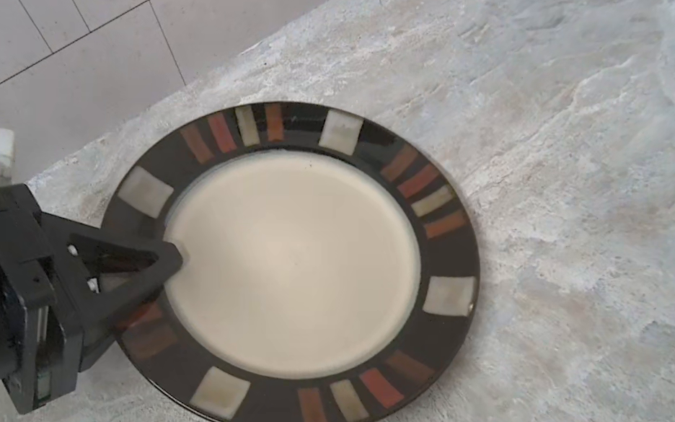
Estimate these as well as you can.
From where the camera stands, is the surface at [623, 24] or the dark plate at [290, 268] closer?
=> In the comparison between the surface at [623, 24] and the dark plate at [290, 268], the closer to the camera is the dark plate at [290, 268].
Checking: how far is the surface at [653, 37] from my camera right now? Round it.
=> From the lens, the surface at [653, 37] is about 42 cm away.
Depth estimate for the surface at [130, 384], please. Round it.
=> The distance between the camera and the surface at [130, 384] comes out to 29 cm.
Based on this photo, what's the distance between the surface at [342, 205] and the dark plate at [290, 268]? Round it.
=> The segment joining the surface at [342, 205] and the dark plate at [290, 268] has a length of 6 cm.
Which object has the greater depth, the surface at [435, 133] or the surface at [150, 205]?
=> Looking at the surface at [435, 133] and the surface at [150, 205], the one further back is the surface at [435, 133].
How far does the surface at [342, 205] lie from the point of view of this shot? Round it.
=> Relative to the camera, the surface at [342, 205] sits at a depth of 33 cm.
